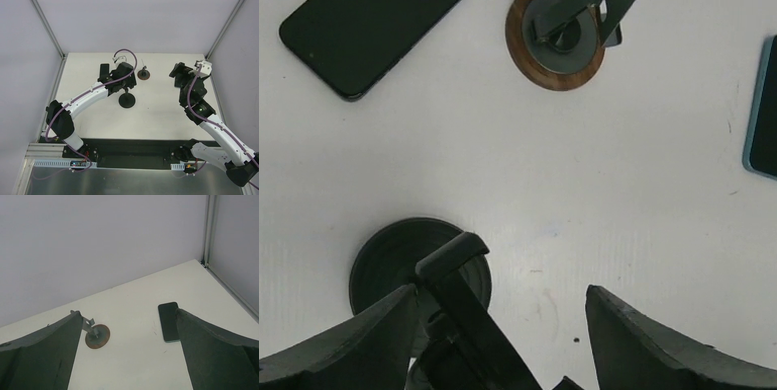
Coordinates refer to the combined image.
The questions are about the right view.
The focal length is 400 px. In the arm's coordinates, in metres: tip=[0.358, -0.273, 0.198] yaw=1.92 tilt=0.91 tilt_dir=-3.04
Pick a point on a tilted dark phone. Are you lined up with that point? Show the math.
Tilted dark phone: at (367, 40)
Going straight down, the gripper lands at: (438, 266)
Error right in the picture ~ -0.055 m
Error up in the picture ~ 0.173 m
Picture right, in the arm's axes = (cos(yaw), sin(yaw)) = (cos(1.92), sin(1.92)) = (-0.342, 0.940)
Picture up, in the arm's axes = (-sin(yaw), cos(yaw)) = (-0.940, -0.342)
Move = error right * picture right + error up * picture up = -0.055 * (-0.342, 0.940) + 0.173 * (-0.940, -0.342) = (-0.144, -0.111) m
Goal = tip + move = (0.358, -0.273) + (-0.144, -0.111) = (0.214, -0.384) m
Distance to move = sqrt((-0.144)**2 + (-0.111)**2) = 0.182 m
Lined up (within 0.02 m)? 0.182 >= 0.02, so no
